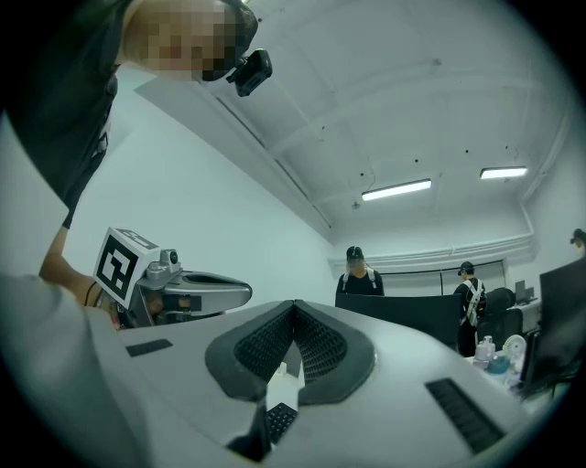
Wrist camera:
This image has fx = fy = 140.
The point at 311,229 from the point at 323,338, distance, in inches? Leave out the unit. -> 115.0
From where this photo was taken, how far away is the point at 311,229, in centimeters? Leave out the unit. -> 296.5
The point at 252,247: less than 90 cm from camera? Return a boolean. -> False
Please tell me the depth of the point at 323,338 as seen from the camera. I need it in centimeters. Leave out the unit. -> 7.0
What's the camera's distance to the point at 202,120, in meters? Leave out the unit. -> 1.420
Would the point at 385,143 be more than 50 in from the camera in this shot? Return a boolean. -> True
